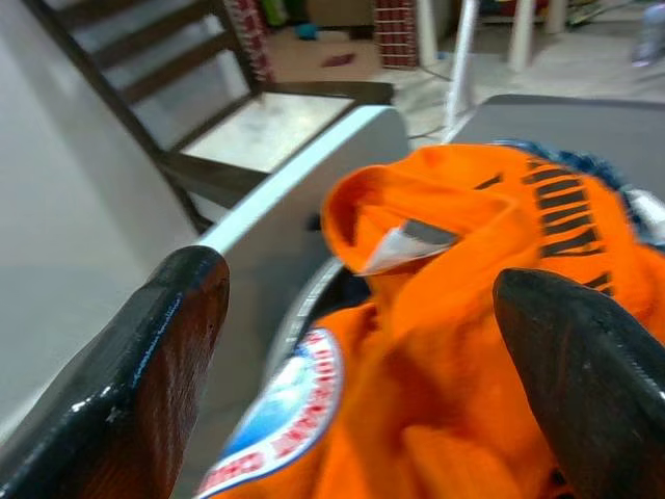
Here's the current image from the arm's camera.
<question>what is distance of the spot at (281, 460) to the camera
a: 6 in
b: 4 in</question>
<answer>a: 6 in</answer>
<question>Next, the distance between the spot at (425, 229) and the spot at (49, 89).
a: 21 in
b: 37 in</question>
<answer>b: 37 in</answer>
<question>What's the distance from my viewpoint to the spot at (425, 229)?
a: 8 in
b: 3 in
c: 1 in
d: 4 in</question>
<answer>a: 8 in</answer>
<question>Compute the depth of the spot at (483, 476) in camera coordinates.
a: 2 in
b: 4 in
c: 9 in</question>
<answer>b: 4 in</answer>
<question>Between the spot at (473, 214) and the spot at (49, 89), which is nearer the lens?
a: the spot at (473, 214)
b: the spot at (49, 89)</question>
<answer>a: the spot at (473, 214)</answer>
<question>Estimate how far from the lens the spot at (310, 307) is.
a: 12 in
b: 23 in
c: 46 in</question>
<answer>a: 12 in</answer>
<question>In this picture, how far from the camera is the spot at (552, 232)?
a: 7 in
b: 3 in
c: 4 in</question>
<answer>a: 7 in</answer>
